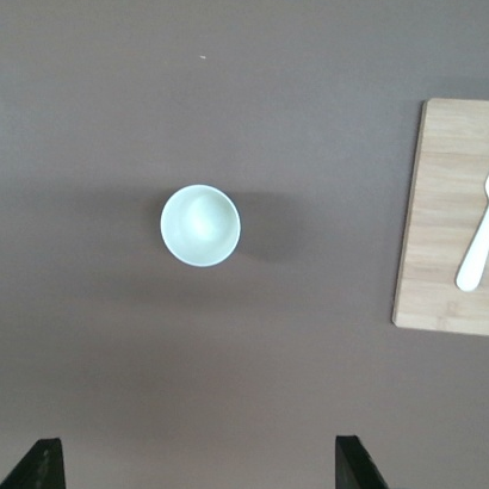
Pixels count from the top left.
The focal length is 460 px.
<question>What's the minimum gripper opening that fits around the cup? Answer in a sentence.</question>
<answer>I'd estimate 7.9 cm.</answer>
